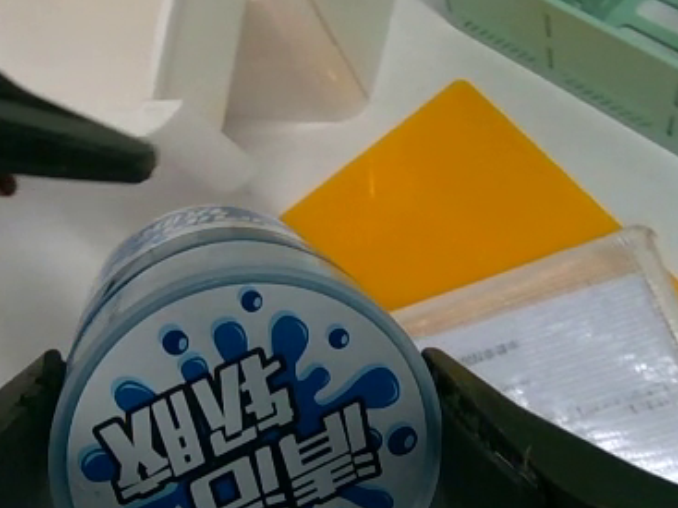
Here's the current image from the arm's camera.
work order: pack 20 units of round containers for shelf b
Question: quick q: the point at (x=43, y=202) under 20 cm from the cam? Answer yes or no.
Answer: No

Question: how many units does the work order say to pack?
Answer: the work order says to pack 20 units.

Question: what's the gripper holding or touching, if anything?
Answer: a round container with a printed lid

Question: what depth is the round jar at (x=239, y=442) at
Give it in cm. Leave out the unit.
Answer: 11.6

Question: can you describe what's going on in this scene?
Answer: a round container with a blue splash design and korean-style lettering on its lid sits between two dark gripper fingers. behind it on a white surface are a flat orange-yellow item and a clear plastic-wrapped package. there are also pale bins and part of a light green basket at the top, and a dark pointed object comes in from the left.

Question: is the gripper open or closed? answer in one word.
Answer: open

